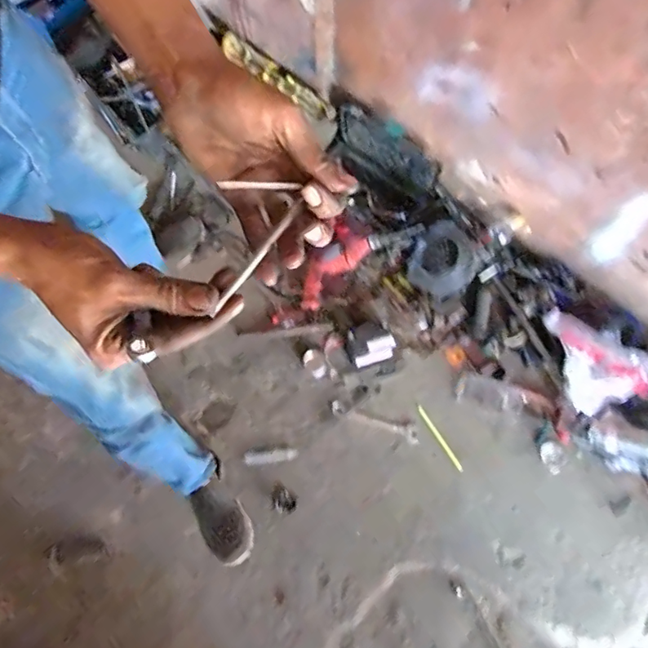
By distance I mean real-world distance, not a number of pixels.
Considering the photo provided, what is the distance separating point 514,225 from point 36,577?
1.434 metres

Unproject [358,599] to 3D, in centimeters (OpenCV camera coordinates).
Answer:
(7.8, 62.1, 113.9)

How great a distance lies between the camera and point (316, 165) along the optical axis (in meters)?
0.341

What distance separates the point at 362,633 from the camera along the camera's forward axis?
3.676ft

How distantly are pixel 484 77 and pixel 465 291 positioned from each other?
0.510 m

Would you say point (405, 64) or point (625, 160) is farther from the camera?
point (405, 64)

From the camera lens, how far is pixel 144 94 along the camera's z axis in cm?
144.8

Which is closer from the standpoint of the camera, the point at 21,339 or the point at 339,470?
the point at 21,339

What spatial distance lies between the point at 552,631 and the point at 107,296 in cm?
124.0

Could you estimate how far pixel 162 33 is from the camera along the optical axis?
32.9cm

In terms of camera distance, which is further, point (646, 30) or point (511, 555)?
point (511, 555)

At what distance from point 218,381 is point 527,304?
0.826 metres

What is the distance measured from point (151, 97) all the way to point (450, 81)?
863mm

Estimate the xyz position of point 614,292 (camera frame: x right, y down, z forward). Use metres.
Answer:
(0.710, -0.077, 1.236)

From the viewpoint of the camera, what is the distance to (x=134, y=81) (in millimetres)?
1448

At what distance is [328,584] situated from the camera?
1.157 meters

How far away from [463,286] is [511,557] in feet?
2.144

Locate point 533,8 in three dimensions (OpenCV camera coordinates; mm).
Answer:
(357, -538, 862)

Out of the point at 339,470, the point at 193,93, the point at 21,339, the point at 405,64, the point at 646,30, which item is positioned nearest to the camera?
the point at 193,93

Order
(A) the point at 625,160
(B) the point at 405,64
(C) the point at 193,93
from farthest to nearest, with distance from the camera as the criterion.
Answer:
1. (B) the point at 405,64
2. (A) the point at 625,160
3. (C) the point at 193,93

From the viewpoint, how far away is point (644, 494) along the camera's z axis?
116.0 cm

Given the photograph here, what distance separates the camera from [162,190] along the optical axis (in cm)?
144.4

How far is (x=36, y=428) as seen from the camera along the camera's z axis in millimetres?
1280
